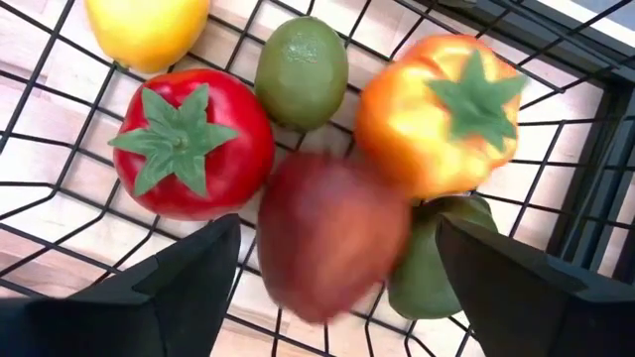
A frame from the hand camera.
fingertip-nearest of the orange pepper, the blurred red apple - the blurred red apple
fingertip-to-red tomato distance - 2.7 inches
